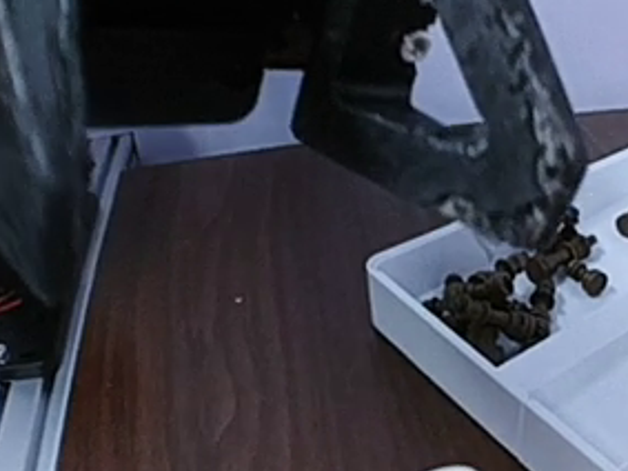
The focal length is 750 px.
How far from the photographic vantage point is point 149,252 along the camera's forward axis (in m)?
0.526

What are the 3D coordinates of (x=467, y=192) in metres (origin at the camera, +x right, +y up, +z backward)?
(0.020, 0.006, -0.096)

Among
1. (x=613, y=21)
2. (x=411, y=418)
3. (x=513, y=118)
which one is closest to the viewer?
(x=513, y=118)

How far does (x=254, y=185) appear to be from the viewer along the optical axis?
587 millimetres

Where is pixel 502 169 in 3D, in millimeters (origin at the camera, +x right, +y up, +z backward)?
(23, 8, -89)

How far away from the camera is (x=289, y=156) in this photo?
62.6cm

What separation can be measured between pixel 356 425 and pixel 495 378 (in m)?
0.079

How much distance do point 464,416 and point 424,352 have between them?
0.040 meters

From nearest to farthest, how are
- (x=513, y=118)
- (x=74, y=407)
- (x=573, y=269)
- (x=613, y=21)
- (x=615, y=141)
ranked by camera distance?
1. (x=513, y=118)
2. (x=74, y=407)
3. (x=573, y=269)
4. (x=615, y=141)
5. (x=613, y=21)

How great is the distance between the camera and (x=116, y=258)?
0.524 meters

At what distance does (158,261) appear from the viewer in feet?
1.689

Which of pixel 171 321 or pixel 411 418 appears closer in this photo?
pixel 411 418

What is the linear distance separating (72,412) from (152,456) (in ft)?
0.209

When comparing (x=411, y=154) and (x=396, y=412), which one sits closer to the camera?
(x=411, y=154)

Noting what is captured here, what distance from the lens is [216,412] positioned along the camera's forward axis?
1.284 feet

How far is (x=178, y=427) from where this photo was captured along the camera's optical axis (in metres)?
0.385

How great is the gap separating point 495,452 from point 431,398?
48 mm

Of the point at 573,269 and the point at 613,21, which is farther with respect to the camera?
the point at 613,21

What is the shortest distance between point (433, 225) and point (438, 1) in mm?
421

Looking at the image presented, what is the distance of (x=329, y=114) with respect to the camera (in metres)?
0.133

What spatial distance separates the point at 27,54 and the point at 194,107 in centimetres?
8.3

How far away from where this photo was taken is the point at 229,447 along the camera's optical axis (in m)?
0.369

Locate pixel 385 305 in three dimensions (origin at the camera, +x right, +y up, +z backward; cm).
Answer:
(3.9, -3.8, -40.8)
